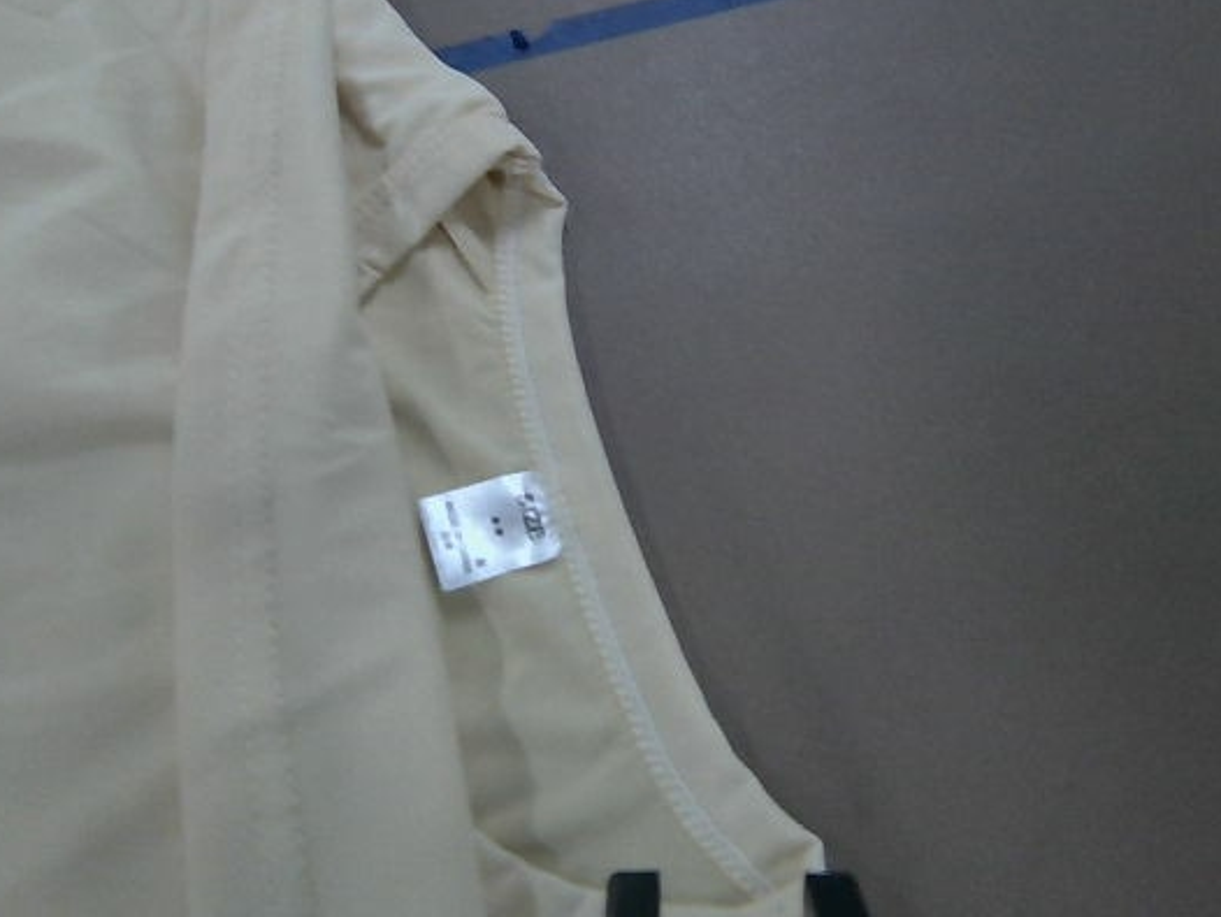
Verify: width of the label at (x=488, y=528) > 6 centimeters? Answer in JSON. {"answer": false}
What's the range from the camera to the label at (x=488, y=528)? In cm, please. Answer in JSON. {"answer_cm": 22.2}
